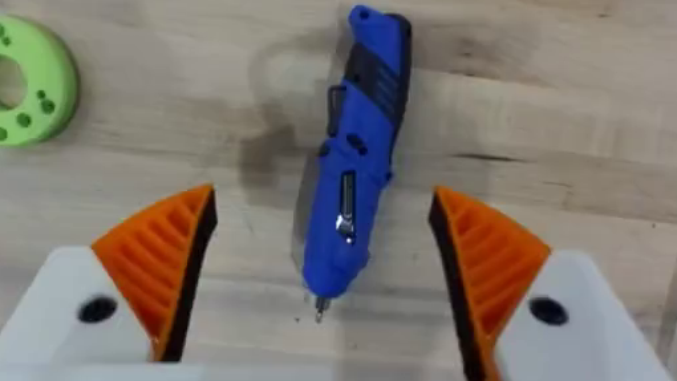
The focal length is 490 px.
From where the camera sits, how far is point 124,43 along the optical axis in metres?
0.336

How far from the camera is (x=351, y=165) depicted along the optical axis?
0.332 metres

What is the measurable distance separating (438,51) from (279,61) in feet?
0.386

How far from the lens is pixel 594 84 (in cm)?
38.0

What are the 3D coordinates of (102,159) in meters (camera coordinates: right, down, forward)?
(-0.175, -0.023, 0.352)

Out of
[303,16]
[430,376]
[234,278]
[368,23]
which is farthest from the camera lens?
[430,376]

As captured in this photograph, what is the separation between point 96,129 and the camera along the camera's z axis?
1.136 feet

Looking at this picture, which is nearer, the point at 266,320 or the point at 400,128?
the point at 400,128

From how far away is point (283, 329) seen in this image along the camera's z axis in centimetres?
39.7

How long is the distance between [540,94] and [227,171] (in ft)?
0.804

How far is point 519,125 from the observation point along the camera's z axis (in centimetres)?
38.1

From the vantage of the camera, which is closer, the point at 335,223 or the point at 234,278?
the point at 335,223

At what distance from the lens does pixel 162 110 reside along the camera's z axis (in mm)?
349

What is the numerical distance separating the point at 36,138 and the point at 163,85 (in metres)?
0.095

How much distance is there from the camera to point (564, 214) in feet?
1.316

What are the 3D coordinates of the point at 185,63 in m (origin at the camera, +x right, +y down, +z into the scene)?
(-0.111, -0.092, 0.344)

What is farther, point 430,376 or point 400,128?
point 430,376

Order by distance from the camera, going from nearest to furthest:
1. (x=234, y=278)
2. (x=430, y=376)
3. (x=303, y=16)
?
(x=303, y=16) < (x=234, y=278) < (x=430, y=376)

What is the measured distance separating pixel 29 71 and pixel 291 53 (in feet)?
0.585

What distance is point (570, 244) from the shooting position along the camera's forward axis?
1.338 ft

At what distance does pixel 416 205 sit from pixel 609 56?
7.21 inches

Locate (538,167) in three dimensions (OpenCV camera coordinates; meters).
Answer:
(0.156, -0.018, 0.390)

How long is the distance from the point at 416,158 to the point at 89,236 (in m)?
0.258
